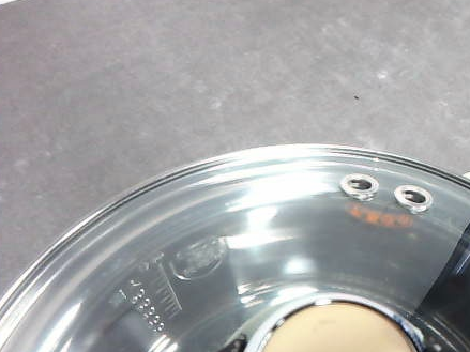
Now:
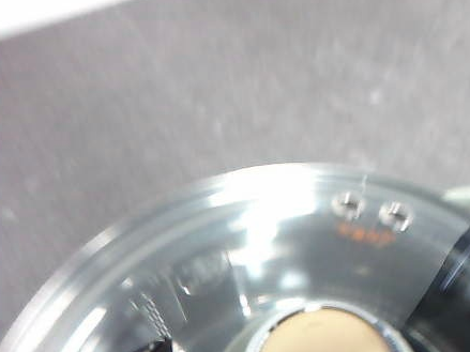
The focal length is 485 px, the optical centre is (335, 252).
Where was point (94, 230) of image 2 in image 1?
[86, 211]
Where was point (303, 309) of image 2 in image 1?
[312, 303]
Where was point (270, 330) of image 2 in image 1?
[273, 328]
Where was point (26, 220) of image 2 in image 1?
[13, 202]
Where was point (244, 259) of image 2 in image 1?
[244, 243]
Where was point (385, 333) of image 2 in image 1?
[407, 329]
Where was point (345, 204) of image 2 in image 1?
[356, 185]
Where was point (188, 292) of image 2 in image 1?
[183, 278]
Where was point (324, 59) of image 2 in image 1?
[330, 35]
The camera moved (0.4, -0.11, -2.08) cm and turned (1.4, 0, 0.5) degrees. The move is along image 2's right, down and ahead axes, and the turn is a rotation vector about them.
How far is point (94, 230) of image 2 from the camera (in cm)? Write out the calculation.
Same point in image 1: (86, 211)
Lens distortion: small
With the camera's turn undone = (86, 211) rotated by (-1.4, 0, -0.5) degrees = (86, 225)
Disparity in x = 86 - 94 = -8 px, too small to triangulate
Depth ~ 37.6 cm
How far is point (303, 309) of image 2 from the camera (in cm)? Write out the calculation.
Same point in image 1: (312, 303)
Lens distortion: small
With the camera's turn undone = (312, 303) rotated by (-1.4, 0, -0.5) degrees = (312, 315)
Disparity in x = 312 - 303 = 9 px, too small to triangulate
Depth ~ 14.4 cm
